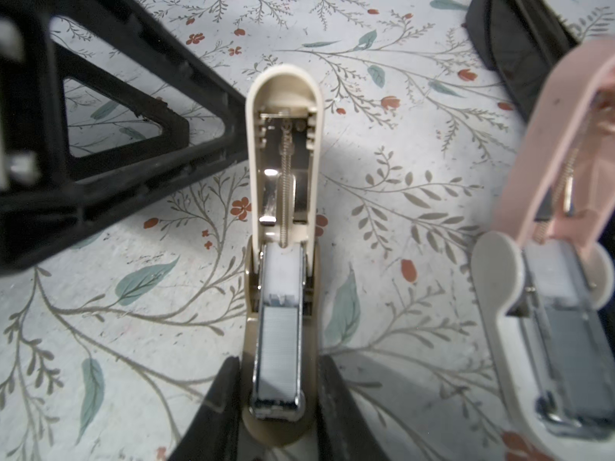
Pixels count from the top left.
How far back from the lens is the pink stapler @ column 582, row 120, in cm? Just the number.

7.6

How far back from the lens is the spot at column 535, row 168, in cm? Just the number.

8.7

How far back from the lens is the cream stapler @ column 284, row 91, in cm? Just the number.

7.0

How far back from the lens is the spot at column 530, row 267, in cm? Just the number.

9.6

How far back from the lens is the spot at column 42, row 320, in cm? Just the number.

10.8

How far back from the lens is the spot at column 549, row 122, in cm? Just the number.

8.3

